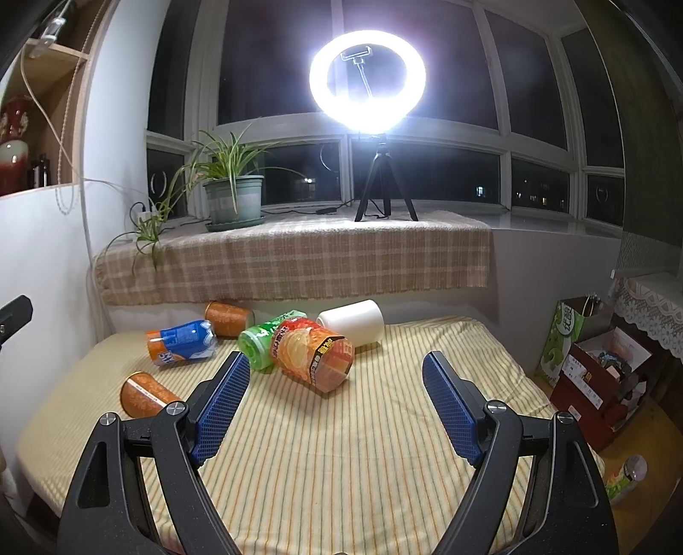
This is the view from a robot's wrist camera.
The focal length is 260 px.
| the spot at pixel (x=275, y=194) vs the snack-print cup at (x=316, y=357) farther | The spot at pixel (x=275, y=194). |
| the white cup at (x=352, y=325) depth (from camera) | 402 mm. |
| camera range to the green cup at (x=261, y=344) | 357 mm. |
